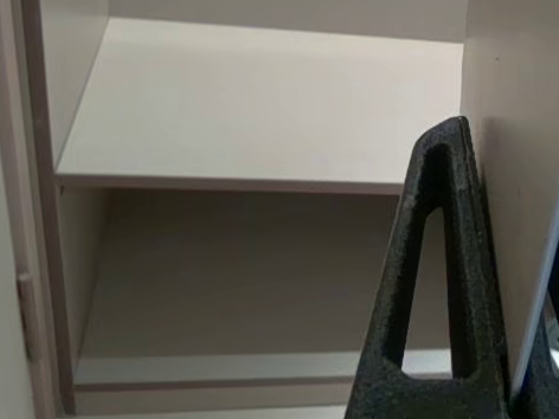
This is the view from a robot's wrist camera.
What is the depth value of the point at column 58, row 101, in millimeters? about 899 mm
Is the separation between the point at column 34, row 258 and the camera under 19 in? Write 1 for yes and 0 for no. 0
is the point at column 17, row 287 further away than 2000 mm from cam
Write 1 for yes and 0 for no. 0
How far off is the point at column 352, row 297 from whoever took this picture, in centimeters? about 129.3 cm
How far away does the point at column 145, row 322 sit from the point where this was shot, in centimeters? about 119.5 cm
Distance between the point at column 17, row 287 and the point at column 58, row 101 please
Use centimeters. about 21.0 cm
